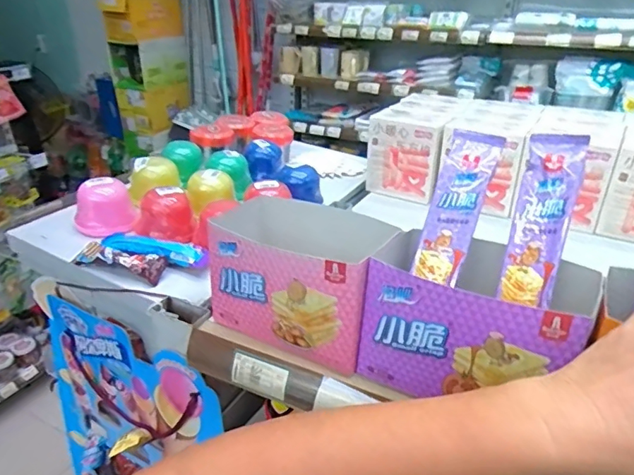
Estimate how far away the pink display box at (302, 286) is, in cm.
48.7
